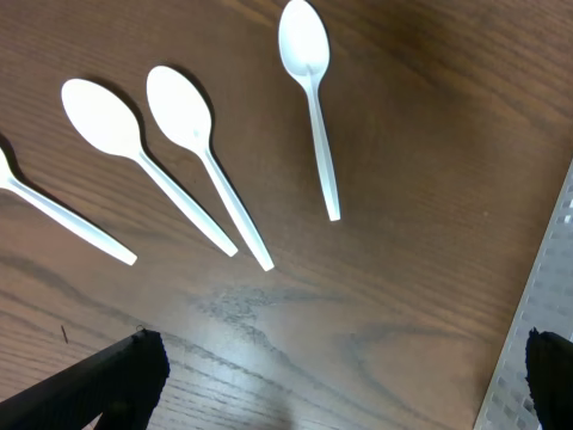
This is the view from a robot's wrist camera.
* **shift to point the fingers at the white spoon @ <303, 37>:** 2.9 centimetres left; 6.4 centimetres up
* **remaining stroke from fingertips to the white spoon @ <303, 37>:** 25.3 centimetres
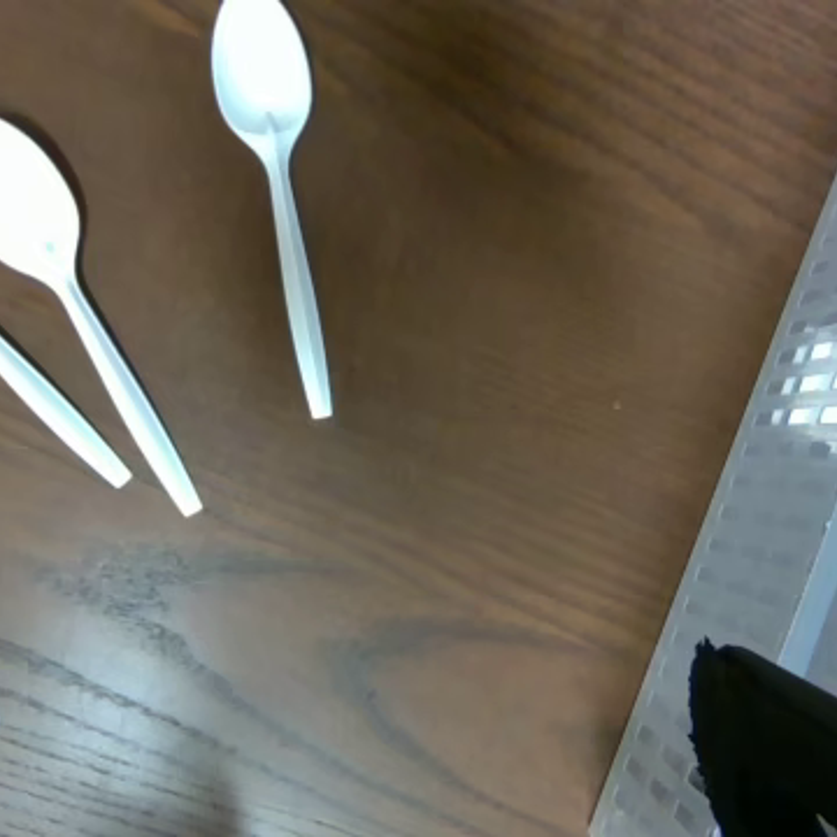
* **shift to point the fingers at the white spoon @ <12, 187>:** 12.0 centimetres left; 2.6 centimetres up
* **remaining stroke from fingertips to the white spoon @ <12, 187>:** 22.2 centimetres
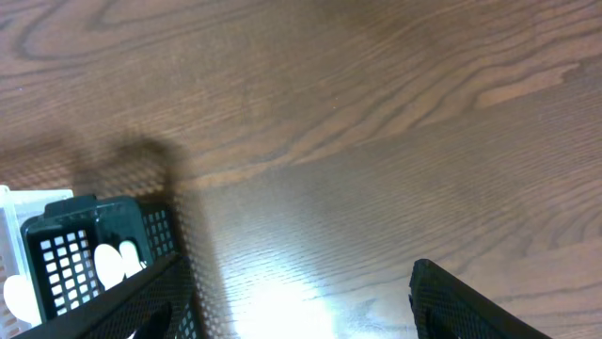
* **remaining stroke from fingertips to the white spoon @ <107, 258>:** 21.4 centimetres
